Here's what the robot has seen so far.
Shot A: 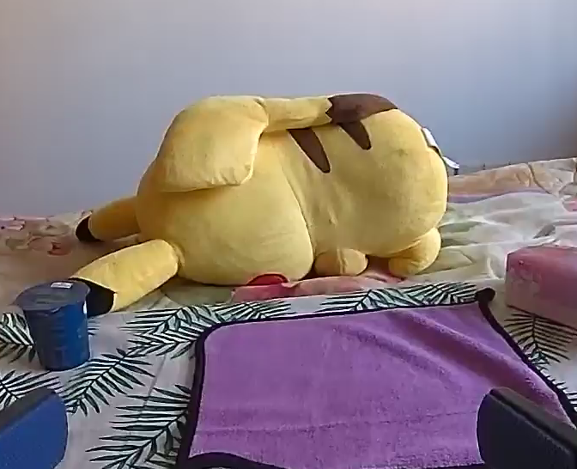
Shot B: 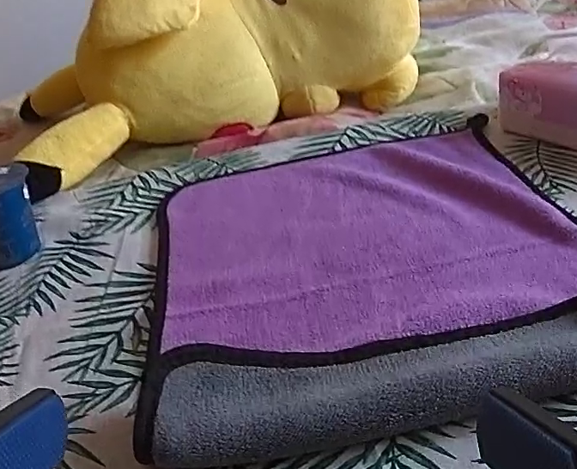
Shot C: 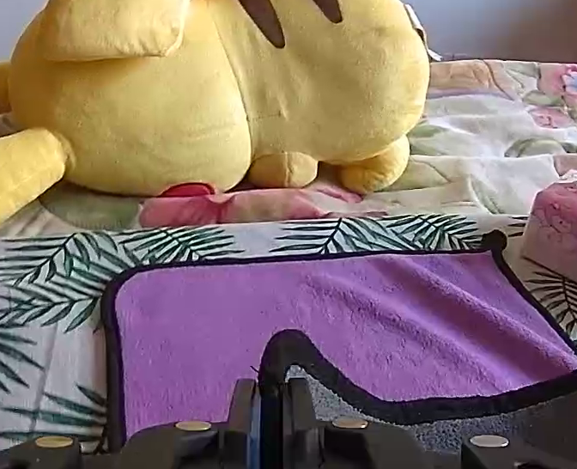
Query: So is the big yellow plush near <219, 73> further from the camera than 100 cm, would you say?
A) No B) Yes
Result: A
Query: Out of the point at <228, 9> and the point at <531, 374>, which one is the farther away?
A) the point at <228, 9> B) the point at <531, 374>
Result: A
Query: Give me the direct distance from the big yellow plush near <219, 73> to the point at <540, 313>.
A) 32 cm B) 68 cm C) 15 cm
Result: A
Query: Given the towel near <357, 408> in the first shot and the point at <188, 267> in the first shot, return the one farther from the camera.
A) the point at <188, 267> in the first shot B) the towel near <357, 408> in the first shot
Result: A
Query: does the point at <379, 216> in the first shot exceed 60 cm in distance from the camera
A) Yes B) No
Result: A
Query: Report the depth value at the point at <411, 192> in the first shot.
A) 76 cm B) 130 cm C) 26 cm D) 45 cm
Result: A
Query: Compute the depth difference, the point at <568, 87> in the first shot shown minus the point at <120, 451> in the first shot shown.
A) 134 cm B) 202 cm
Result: A
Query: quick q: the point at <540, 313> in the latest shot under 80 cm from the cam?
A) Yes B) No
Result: A
